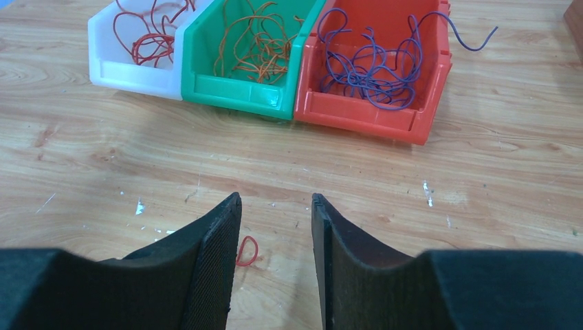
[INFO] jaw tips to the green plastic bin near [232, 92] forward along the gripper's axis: 15.9 cm
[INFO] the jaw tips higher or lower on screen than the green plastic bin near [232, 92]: lower
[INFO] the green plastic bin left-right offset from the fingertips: 5.0 cm to the left
